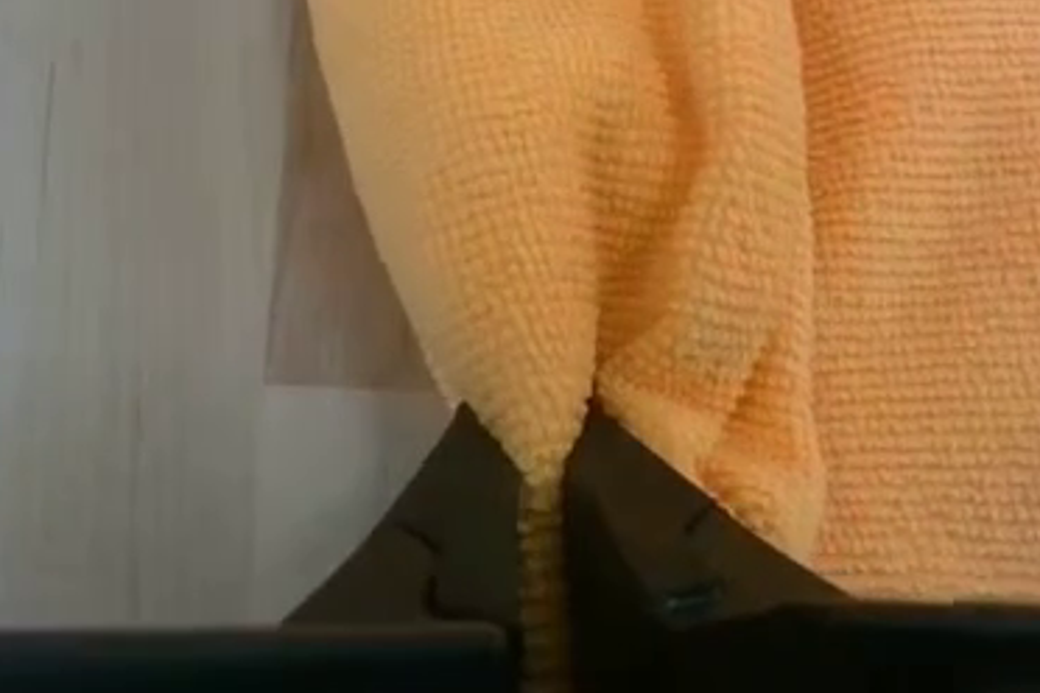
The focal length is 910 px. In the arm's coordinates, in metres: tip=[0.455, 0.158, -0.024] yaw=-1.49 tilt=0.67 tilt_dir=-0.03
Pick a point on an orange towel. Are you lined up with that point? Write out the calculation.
Orange towel: at (823, 132)
Where the gripper would land if lowered vertically: (509, 430)
Offset right in the image ~ 0.043 m
Offset up in the image ~ 0.040 m
Image right, in the arm's axes = (cos(yaw), sin(yaw)) = (cos(-1.49), sin(-1.49)) = (0.081, -0.997)
Image up, in the arm's axes = (-sin(yaw), cos(yaw)) = (0.997, 0.081)
Move = offset right * image right + offset up * image up = 0.043 * (0.081, -0.997) + 0.040 * (0.997, 0.081) = (0.043, -0.040) m
Target = tip + move = (0.455, 0.158) + (0.043, -0.040) = (0.498, 0.118) m
Distance to move = sqrt(0.043**2 + (-0.040)**2) = 0.059 m
Lined up (within 0.02 m)? 0.059 >= 0.02, so no
